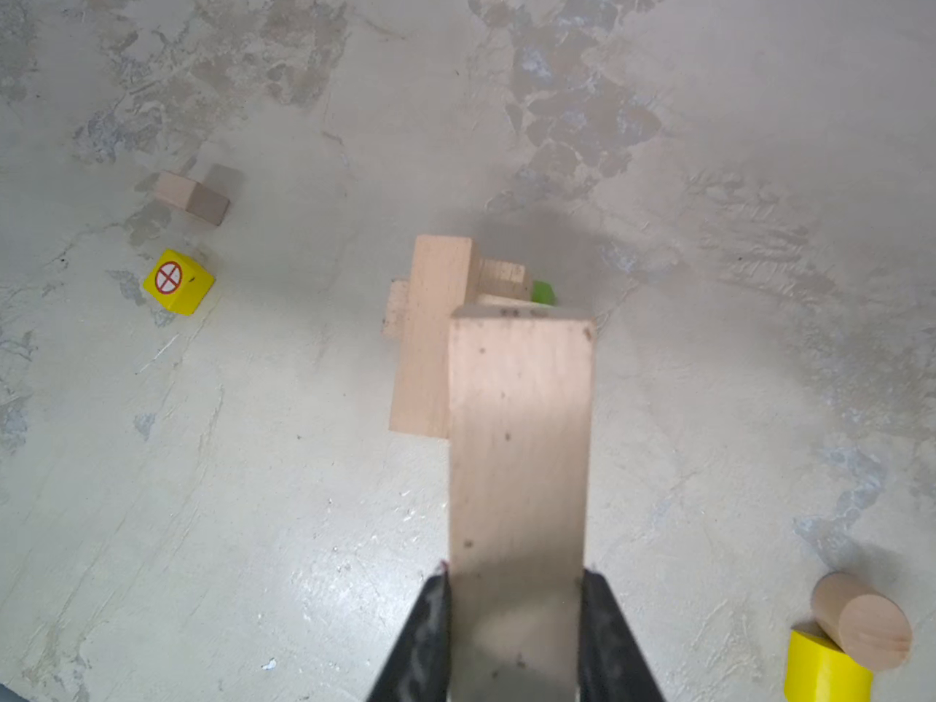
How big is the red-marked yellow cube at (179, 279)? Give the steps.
Real size: about 3.3 cm
Edge pixels: (163, 305), (193, 260)
Apparent size = sqrt((193 - 163)^2 + (305 - 260)^2) = 54 px
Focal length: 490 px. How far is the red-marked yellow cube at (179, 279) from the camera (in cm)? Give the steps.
Distance = focal length * real size / apparent size = 490 * 3.3 / 54 = 29.9 cm
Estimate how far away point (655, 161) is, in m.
0.296
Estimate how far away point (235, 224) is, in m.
0.343
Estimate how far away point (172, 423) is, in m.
0.328
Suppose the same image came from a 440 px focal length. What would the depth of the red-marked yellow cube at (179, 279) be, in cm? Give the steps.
Distance = focal length * real size / apparent size = 440 * 3.3 / 54 = 26.9 cm
